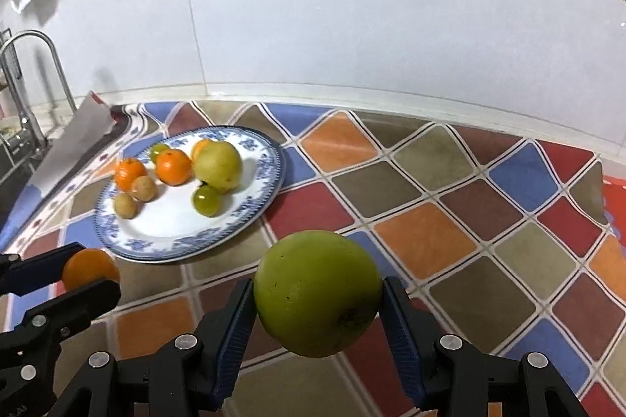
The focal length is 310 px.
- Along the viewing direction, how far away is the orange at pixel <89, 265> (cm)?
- roughly 11.9 cm
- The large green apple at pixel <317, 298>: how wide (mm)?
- roughly 48 mm
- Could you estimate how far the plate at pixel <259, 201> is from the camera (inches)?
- roughly 10.7 in
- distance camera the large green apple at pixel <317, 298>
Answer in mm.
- roughly 97 mm
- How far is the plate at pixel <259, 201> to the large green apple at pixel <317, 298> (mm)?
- roughly 185 mm
